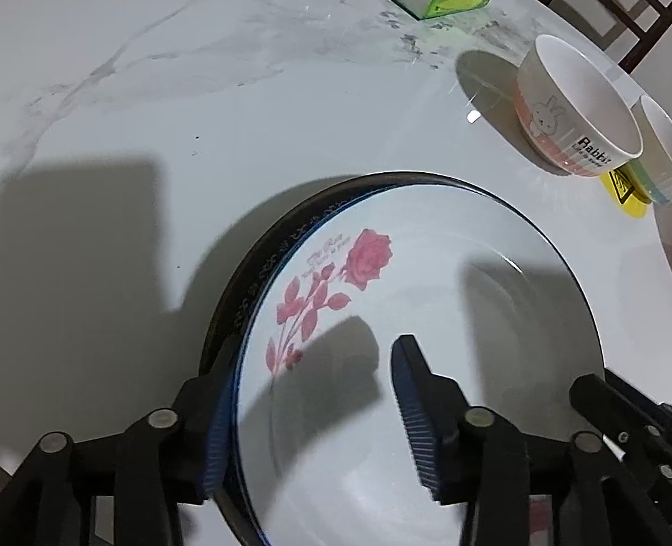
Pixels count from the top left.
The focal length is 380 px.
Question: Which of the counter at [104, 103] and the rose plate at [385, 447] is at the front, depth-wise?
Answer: The nearer one is the rose plate.

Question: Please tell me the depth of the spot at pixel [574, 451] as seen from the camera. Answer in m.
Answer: Maybe 0.067 m.

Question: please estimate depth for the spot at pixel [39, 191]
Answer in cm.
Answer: I'd estimate 14.5 cm.

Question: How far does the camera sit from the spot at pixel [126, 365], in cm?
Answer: 13.6 cm, roughly.

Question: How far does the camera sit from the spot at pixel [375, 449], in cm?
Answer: 14.1 cm.

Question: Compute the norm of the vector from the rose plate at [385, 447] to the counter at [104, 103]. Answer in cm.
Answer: I get 22.2 cm.

